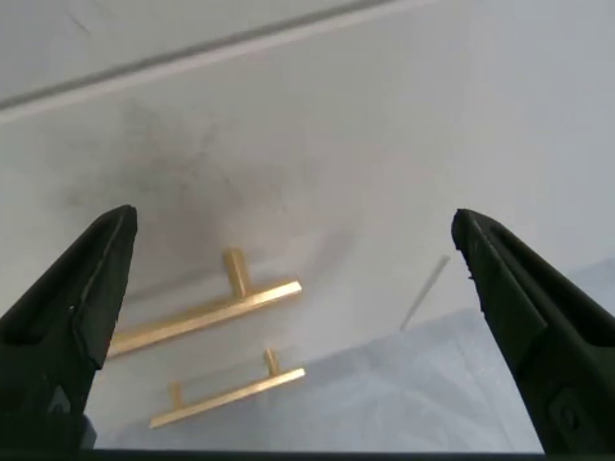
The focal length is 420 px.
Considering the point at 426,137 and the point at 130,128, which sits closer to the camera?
the point at 130,128

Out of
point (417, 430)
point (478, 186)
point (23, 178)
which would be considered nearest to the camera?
point (23, 178)

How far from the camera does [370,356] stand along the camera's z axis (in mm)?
607

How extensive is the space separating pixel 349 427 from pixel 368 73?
522mm

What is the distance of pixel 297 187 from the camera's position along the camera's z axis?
20.0 centimetres

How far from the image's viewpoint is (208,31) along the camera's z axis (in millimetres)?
122

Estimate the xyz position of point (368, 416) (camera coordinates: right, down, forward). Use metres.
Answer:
(0.080, 0.252, 0.573)

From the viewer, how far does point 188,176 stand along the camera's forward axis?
167 mm

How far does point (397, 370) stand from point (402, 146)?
0.47m

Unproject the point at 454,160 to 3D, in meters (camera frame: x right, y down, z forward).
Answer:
(0.077, -0.037, 0.230)

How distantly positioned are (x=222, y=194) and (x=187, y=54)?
0.225 ft

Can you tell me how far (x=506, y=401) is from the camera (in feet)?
1.90

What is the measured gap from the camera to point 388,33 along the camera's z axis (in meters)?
0.15

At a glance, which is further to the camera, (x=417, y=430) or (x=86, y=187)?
(x=417, y=430)

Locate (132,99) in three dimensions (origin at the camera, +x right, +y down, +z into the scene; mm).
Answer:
(-57, -43, 131)

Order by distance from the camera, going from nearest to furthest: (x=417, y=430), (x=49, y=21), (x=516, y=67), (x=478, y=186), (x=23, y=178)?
(x=49, y=21) → (x=23, y=178) → (x=516, y=67) → (x=478, y=186) → (x=417, y=430)

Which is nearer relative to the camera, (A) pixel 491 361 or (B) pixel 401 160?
(B) pixel 401 160

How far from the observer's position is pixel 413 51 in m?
0.16

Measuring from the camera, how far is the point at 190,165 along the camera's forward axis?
0.535ft

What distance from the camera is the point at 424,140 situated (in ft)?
0.68

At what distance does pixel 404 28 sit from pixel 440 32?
1.6 centimetres

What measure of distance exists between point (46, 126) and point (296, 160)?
3.85 inches

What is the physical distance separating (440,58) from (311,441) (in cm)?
52.9
